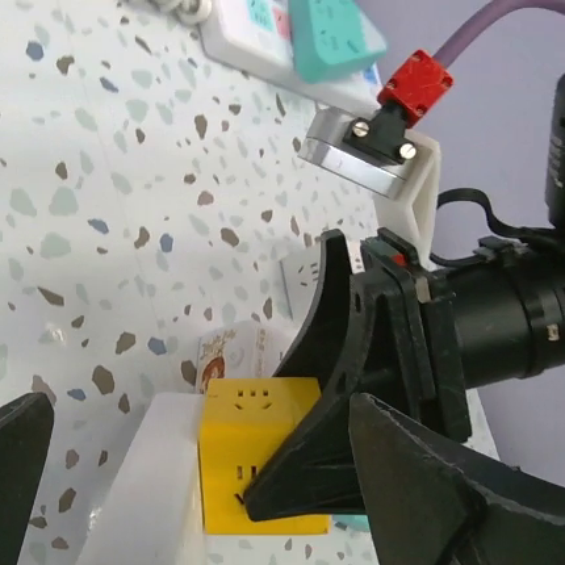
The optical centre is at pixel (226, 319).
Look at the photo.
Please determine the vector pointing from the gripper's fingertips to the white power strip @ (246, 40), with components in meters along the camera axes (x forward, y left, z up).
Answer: [0.323, -0.027, 0.283]
